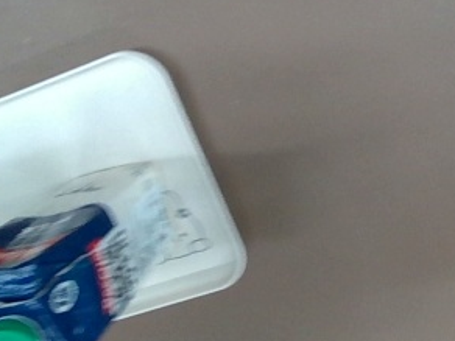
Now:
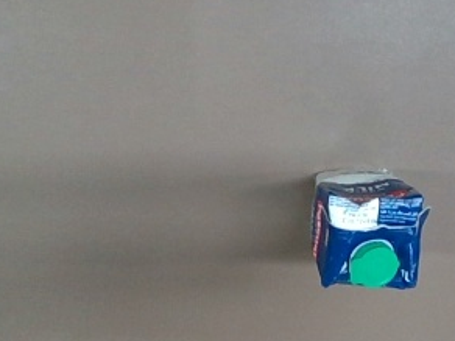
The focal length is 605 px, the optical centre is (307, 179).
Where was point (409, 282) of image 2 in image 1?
out of view
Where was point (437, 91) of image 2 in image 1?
out of view
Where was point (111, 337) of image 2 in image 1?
[444, 274]
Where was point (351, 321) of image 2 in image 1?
out of view
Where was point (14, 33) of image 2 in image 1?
out of view
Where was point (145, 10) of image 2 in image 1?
out of view
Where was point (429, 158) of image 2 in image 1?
out of view
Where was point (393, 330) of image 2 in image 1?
out of view
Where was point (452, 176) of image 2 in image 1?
out of view
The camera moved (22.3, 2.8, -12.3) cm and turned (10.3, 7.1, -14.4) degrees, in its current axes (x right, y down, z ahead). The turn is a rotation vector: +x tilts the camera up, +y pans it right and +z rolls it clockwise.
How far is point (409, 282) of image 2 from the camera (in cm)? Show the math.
Match in image 1: out of view, so can't triangulate
Depth ≈ 43.2 cm
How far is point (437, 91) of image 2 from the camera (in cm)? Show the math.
Match in image 1: out of view, so can't triangulate
Depth ≈ 57.6 cm
